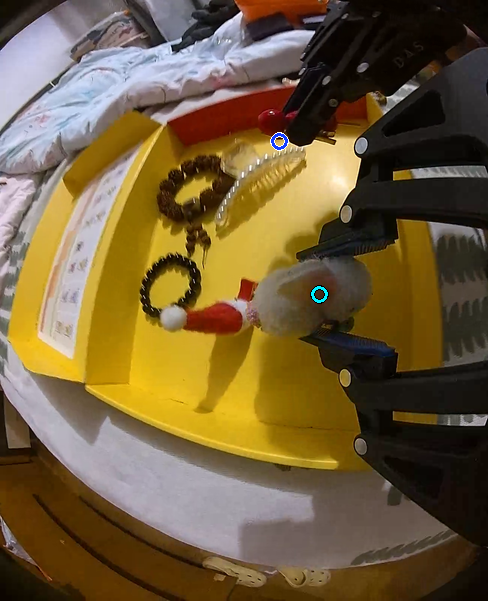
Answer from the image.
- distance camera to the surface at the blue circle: 22.0 cm
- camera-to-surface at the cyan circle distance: 9.3 cm
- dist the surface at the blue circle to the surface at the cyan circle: 22.0 cm
